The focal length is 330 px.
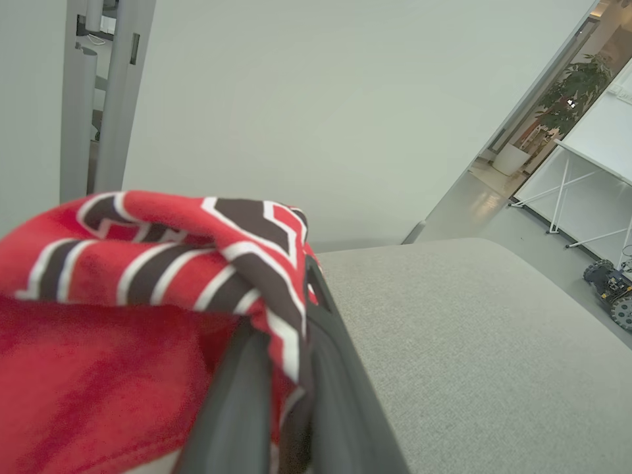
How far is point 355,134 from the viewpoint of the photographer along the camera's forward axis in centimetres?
67.3

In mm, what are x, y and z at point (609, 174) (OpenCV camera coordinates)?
(2528, -545, 2986)

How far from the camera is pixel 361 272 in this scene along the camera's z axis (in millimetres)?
439

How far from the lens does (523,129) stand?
13.116 ft

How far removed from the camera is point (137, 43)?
358 millimetres

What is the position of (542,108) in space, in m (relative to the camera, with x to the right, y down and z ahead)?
(2.553, -1.449, 3.863)

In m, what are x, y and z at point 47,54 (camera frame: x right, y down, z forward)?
(-0.291, -0.200, 0.311)

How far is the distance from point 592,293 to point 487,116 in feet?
7.375

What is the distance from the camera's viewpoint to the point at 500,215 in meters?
3.149

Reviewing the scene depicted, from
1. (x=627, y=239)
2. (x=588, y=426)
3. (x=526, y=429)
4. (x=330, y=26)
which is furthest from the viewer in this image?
(x=627, y=239)

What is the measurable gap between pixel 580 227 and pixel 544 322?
131.79 inches

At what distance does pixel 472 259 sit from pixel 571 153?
11.259ft

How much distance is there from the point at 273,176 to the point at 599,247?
354.8cm

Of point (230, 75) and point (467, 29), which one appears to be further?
point (467, 29)

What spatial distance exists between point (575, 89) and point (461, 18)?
3.981 m

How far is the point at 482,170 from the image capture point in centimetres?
408.4

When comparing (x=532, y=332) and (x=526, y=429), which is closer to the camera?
(x=526, y=429)

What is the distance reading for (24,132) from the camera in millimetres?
341

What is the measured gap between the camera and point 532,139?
3962 millimetres

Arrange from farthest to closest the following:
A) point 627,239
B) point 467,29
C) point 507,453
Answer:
point 627,239 → point 467,29 → point 507,453

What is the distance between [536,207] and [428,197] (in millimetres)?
3129

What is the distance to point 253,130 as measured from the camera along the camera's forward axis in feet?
1.730
